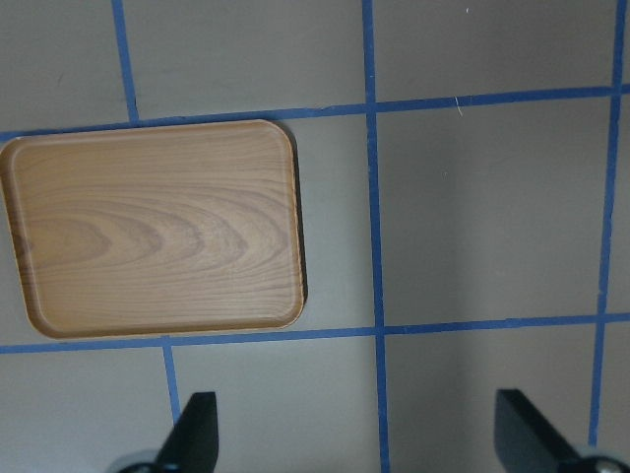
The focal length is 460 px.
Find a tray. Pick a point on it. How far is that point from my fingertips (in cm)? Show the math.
Where the fingertips would meet: pixel (353, 401), depth ~ 16.0 cm
Tray: pixel (150, 231), depth ~ 48.8 cm
Forward = object depth - fingertip depth = 48.8 - 16.0 = 32.8 cm
Right of the fingertips ~ -19.3 cm
Down from the fingertips ~ -6.3 cm
Straight-line distance = sqrt(forward**2 + right**2 + down**2) = sqrt(32.8**2 + (-19.3)**2 + (-6.3)**2) = 38.6 cm
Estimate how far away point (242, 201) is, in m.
0.478
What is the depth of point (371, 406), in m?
0.526
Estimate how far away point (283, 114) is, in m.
0.460
